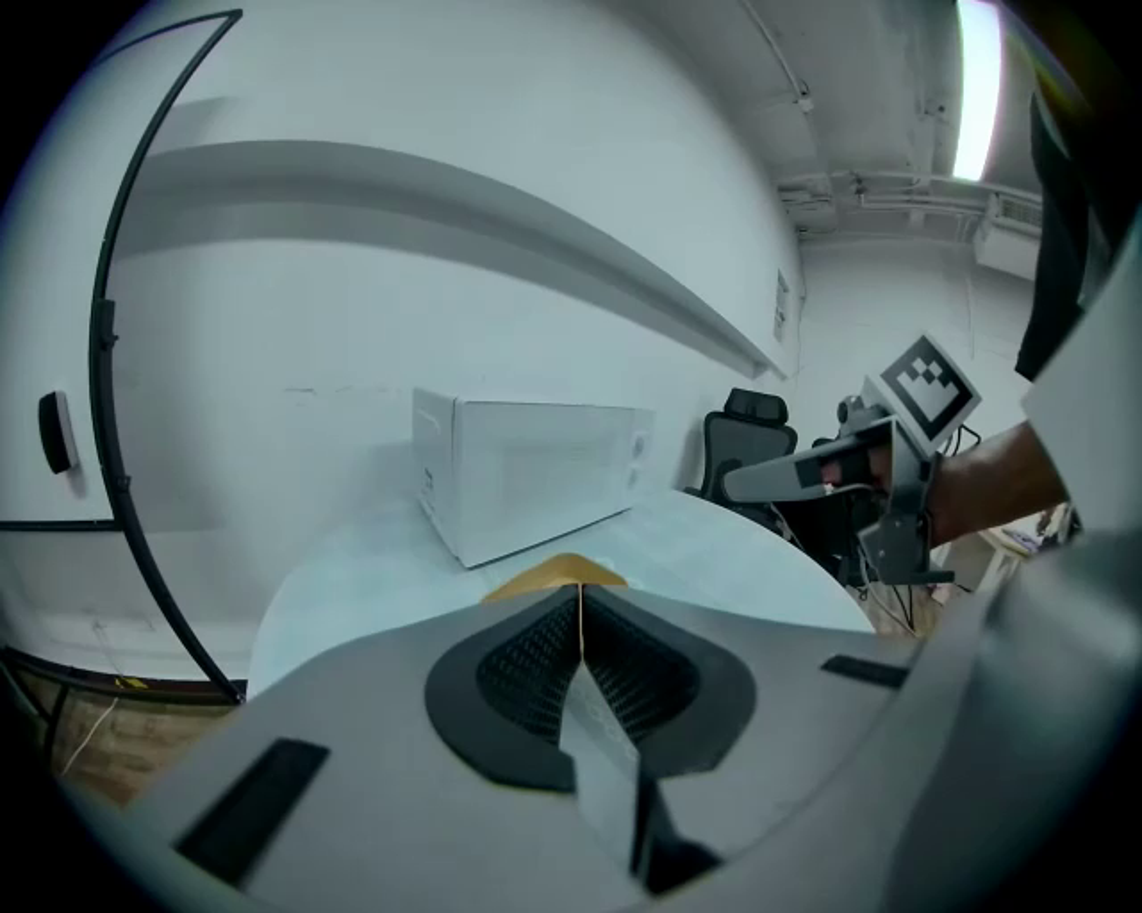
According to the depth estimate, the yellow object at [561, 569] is 0.356 meters from the camera.
